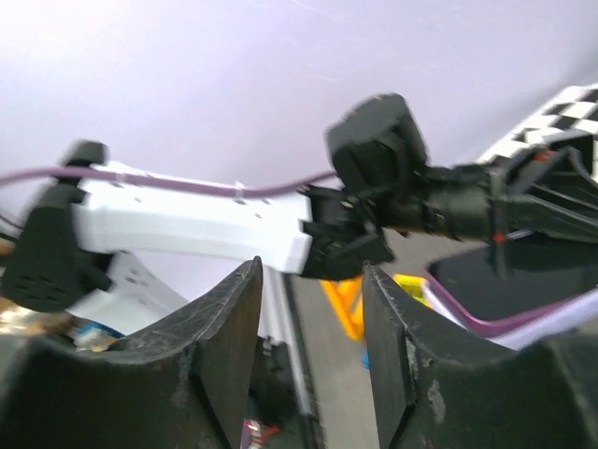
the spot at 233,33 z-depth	575 millimetres
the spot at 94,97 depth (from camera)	598 millimetres
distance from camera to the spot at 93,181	318 millimetres
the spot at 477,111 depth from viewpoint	709 millimetres
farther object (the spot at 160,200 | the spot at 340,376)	The spot at 340,376
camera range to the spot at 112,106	609 millimetres
